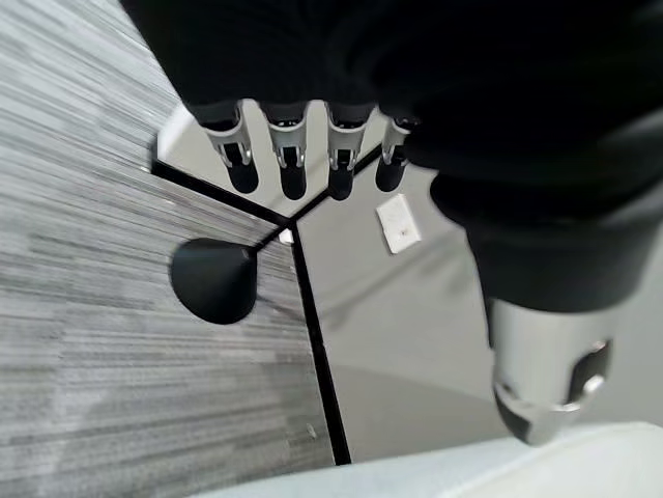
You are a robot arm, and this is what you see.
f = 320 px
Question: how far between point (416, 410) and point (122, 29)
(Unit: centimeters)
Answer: 144.7

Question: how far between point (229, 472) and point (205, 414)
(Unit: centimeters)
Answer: 11.9

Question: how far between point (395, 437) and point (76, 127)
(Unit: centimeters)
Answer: 108.2

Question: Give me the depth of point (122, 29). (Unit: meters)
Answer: 1.034

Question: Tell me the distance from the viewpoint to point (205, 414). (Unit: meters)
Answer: 0.650

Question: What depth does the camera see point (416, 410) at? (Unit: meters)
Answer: 0.807

